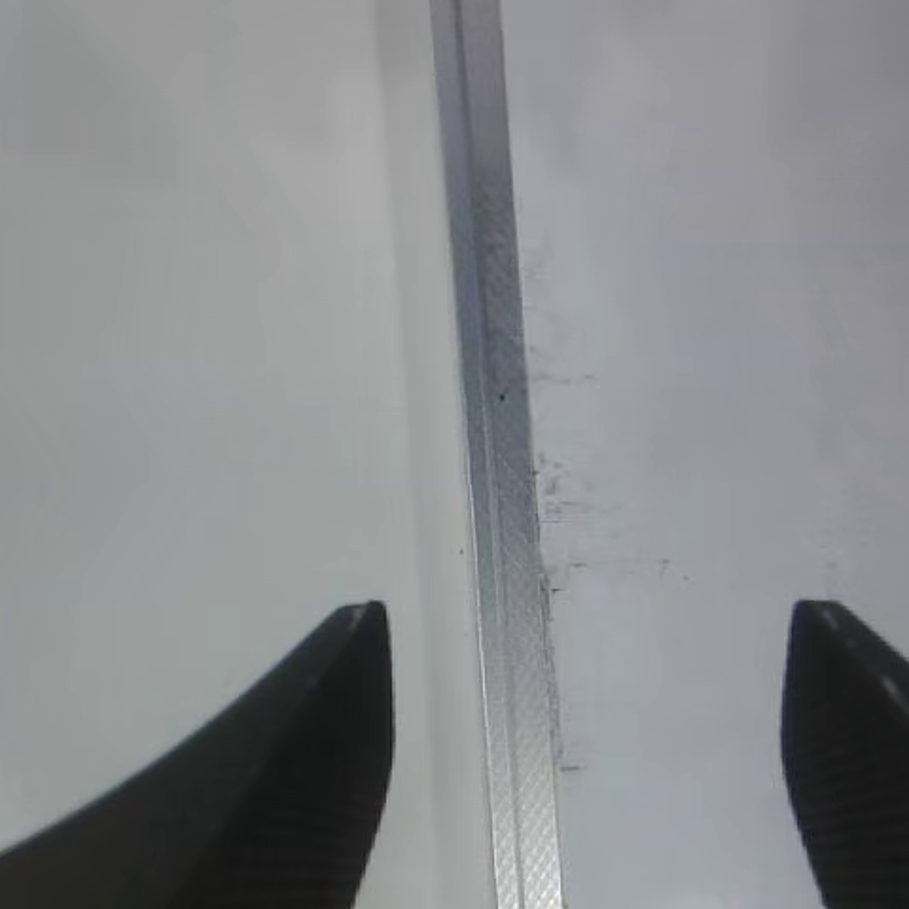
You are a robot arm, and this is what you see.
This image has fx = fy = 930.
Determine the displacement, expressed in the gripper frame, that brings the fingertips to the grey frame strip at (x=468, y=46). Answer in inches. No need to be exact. 1 inch to the left, 3 inches up and 6 inches forward, relative to the hand.
